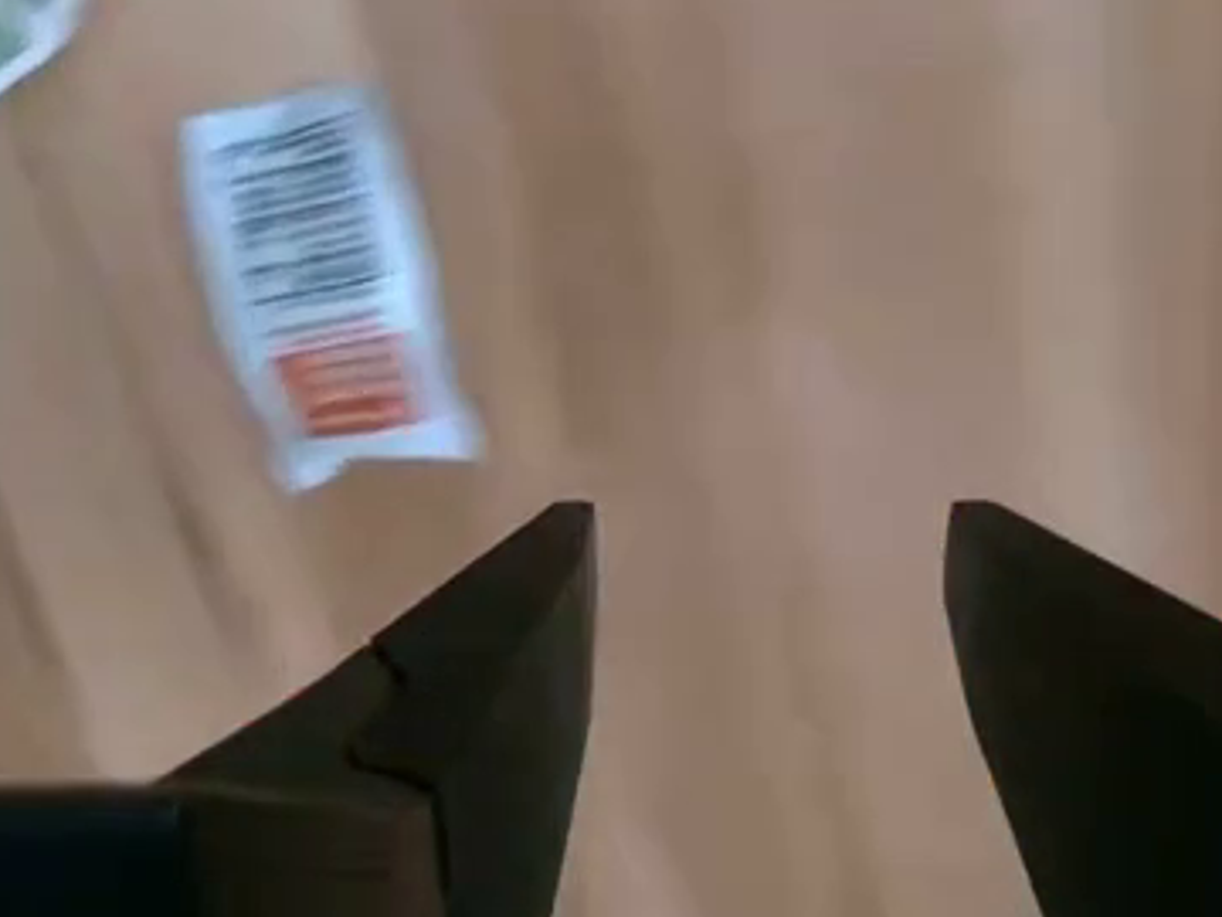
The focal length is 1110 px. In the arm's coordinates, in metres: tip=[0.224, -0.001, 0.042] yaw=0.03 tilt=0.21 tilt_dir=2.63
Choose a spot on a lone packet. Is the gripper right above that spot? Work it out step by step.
Lone packet: at (330, 283)
Spot straight below the gripper: (821, 385)
Gap right in the image ≈ -0.075 m
Gap up in the image ≈ 0.013 m
Image right, in the arm's axes = (cos(yaw), sin(yaw)) = (cos(0.03), sin(0.03)) = (1.000, 0.030)
Image up, in the arm's axes = (-sin(yaw), cos(yaw)) = (-0.030, 1.000)
Move = gap right · image right + gap up · image up = -0.075 · (1.000, 0.030) + 0.013 · (-0.030, 1.000) = (-0.075, 0.011) m
Goal = tip + move = (0.224, -0.001) + (-0.075, 0.011) = (0.149, 0.010) m
Distance to move = √((-0.075)² + 0.011²) = 0.076 m
Lined up (within 0.02 m)? 0.076 ≥ 0.02, so no
